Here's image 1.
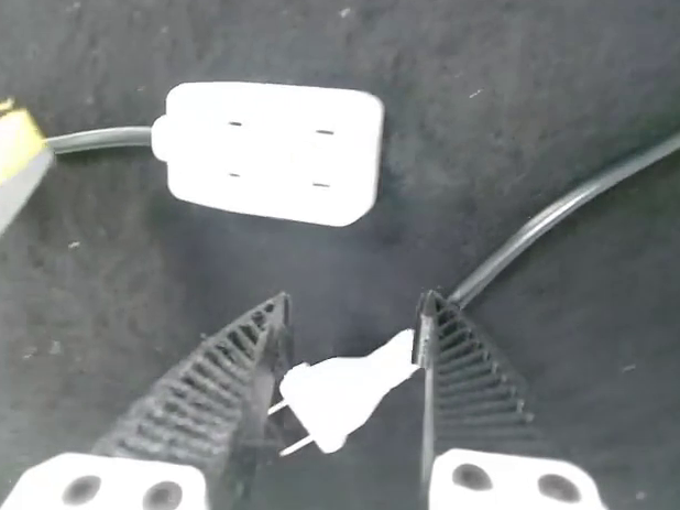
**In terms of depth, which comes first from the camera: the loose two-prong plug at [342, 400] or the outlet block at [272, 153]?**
outlet block

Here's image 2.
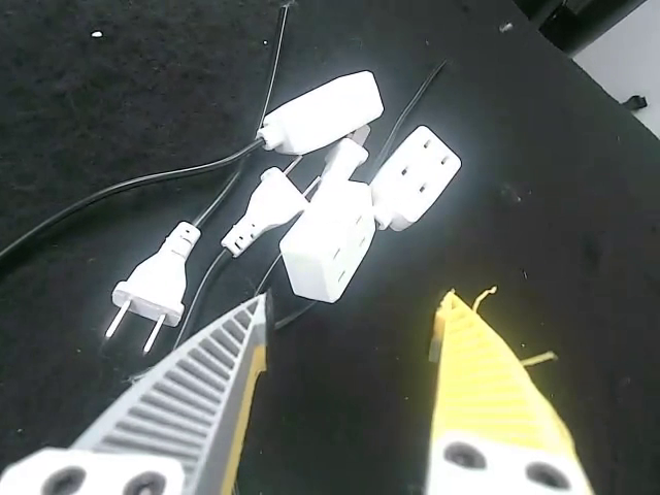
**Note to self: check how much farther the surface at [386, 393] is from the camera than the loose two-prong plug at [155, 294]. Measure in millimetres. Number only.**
33

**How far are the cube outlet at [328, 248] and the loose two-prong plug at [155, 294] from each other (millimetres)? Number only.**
64

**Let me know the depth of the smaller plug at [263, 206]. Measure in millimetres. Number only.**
195

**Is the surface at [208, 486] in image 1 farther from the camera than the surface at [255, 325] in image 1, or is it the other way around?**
surface at [255, 325] in image 1

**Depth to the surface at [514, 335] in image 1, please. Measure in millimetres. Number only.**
133

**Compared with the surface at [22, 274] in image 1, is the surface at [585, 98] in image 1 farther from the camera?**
no

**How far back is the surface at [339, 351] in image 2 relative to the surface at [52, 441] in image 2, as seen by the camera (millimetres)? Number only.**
52

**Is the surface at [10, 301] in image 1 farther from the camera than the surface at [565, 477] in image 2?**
yes

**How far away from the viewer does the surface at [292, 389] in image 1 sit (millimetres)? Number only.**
142

